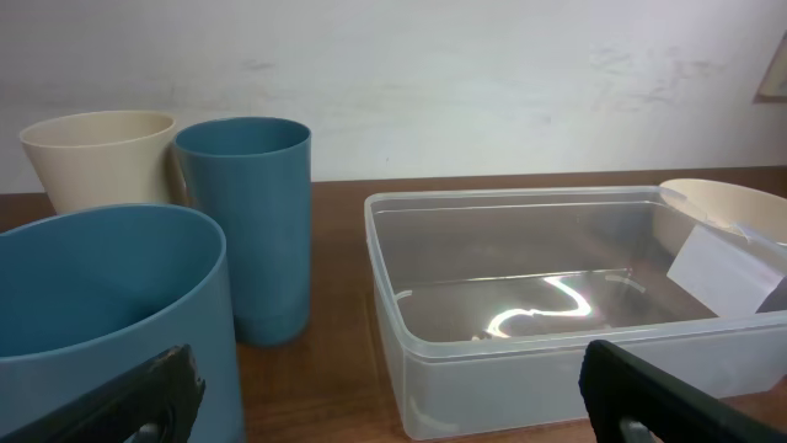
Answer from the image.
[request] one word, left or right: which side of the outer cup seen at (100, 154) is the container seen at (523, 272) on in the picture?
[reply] Right
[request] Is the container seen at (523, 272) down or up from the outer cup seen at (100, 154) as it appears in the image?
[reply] Down
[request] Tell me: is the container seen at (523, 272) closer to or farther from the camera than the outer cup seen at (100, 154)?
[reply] Farther
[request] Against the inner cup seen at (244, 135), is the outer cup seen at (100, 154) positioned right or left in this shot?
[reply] Left
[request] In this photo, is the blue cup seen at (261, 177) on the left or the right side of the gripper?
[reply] Left
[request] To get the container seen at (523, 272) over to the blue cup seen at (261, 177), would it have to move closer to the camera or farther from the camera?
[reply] Closer
